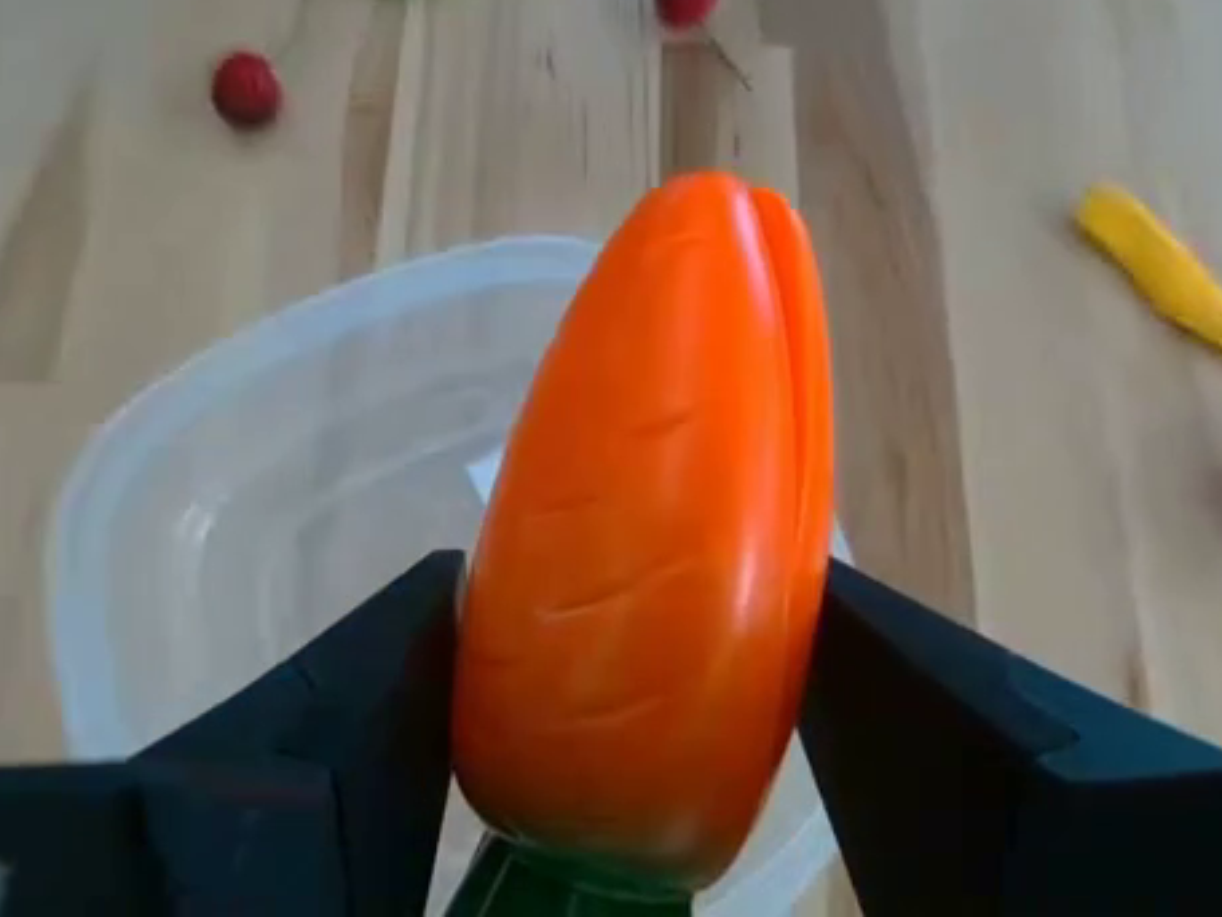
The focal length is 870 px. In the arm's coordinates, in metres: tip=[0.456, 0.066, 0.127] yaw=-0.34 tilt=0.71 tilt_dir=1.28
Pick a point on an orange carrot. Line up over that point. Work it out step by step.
Orange carrot: pixel (655, 532)
Going straight down, the gripper lands at: (630, 587)
Error right in the image ≈ 0.001 m
Error up in the image ≈ 0.000 m
Image right, in the arm's axes = (cos(yaw), sin(yaw)) = (cos(-0.34), sin(-0.34)) = (0.943, -0.333)
Image up, in the arm's axes = (-sin(yaw), cos(yaw)) = (0.333, 0.943)
Move = error right * image right + error up * image up = 0.001 * (0.943, -0.333) + 0.000 * (0.333, 0.943) = (0.001, 0.000) m
New position = tip + move = (0.456, 0.066) + (0.001, 0.000) = (0.457, 0.066) m
Length of the move = sqrt(0.001^2 + 0.000^2) = 0.001 m
Lined up to begin with (within 0.02 m)? 0.001 < 0.02, so yes
